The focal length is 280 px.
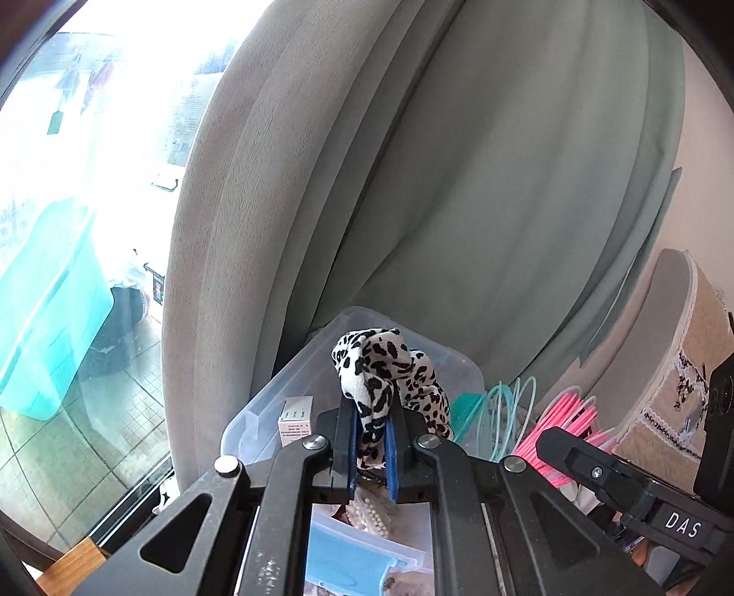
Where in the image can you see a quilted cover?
(688, 357)

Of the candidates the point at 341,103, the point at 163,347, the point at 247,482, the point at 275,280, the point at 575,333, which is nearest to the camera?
the point at 247,482

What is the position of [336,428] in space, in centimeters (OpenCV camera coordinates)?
(-0.9, 3.6, 8.4)

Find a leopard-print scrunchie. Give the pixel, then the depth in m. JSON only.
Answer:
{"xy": [381, 366], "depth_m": 0.111}

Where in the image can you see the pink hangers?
(564, 422)

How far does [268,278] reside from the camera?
8.98 inches

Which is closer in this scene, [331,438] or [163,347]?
[331,438]

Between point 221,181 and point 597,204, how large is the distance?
56.5cm

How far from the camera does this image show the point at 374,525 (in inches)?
7.64

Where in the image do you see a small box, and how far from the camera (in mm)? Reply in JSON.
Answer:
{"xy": [296, 419], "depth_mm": 189}

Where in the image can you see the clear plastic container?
(459, 362)

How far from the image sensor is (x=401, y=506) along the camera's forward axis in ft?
0.981

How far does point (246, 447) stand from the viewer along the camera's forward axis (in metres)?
0.166

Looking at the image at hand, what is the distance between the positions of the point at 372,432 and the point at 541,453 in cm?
9.0

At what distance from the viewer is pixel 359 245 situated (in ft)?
1.682

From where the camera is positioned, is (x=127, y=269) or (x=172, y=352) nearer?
(x=172, y=352)

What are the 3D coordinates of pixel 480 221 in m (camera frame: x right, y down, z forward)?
(0.193, -0.158, 0.434)

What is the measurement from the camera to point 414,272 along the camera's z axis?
1.692ft

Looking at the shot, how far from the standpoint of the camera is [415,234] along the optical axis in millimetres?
484

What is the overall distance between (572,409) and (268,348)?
30.6 cm

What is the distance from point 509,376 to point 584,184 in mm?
431

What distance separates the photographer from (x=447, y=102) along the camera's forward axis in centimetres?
36.8
